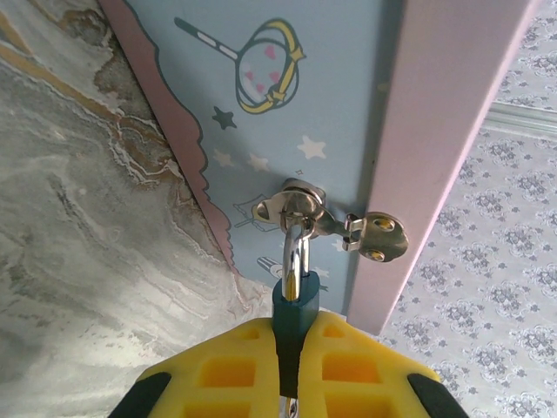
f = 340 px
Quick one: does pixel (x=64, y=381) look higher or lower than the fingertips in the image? lower
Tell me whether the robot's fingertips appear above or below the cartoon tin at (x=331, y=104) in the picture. below
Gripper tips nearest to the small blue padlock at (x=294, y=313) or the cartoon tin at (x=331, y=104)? small blue padlock
